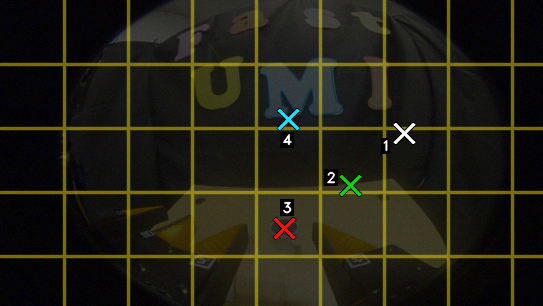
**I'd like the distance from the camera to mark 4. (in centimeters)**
63.2

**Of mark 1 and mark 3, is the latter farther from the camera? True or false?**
False.

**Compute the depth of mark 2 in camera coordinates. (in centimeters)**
62.1

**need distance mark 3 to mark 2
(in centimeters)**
42.4

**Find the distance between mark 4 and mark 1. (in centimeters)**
61.9

